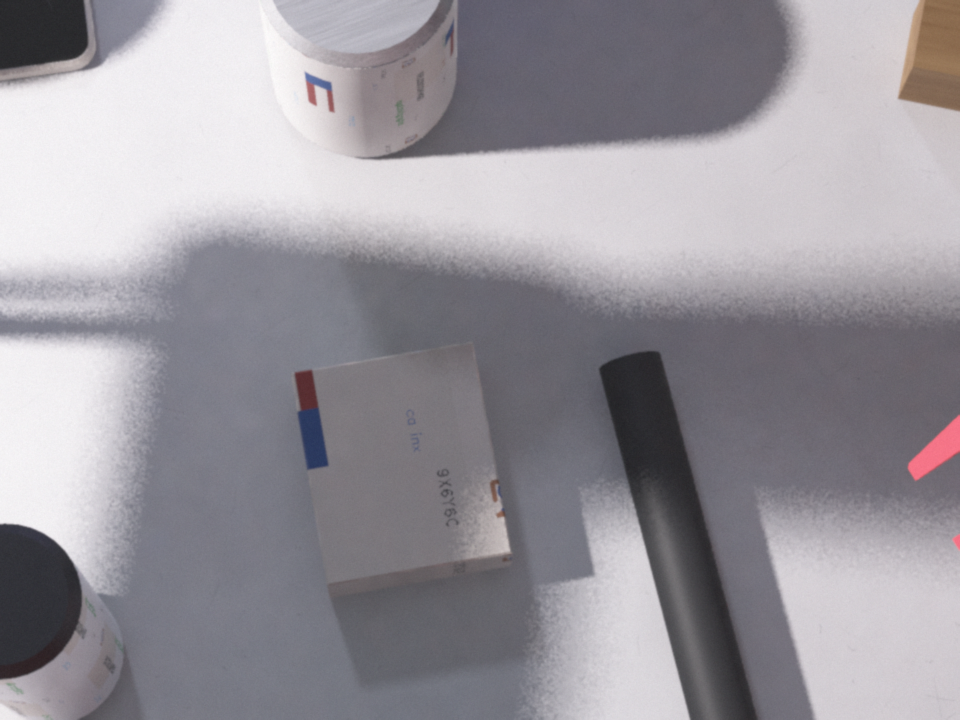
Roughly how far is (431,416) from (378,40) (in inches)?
5.79

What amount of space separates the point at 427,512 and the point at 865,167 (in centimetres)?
23.0

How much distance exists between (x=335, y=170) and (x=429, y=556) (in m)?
0.169

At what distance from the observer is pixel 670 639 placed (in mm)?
1042

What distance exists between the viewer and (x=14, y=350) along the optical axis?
108.2 cm

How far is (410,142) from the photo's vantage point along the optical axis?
109.7cm

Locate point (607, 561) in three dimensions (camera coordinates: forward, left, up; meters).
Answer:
(1.065, -0.049, -0.078)

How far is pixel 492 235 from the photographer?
1097 mm

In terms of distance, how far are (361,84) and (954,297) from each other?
0.256 metres

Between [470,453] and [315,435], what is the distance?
0.059 m

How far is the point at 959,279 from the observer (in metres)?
1.095

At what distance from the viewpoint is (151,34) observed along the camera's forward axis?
3.662 feet

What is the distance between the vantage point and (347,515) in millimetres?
1039

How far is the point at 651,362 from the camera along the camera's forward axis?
3.479 feet

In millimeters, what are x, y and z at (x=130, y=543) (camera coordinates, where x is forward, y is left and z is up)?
(1064, 135, -71)

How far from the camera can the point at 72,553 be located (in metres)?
1.063

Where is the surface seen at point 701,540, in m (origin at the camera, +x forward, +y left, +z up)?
(1.044, -0.084, -0.068)

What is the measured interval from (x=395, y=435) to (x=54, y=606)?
175 millimetres
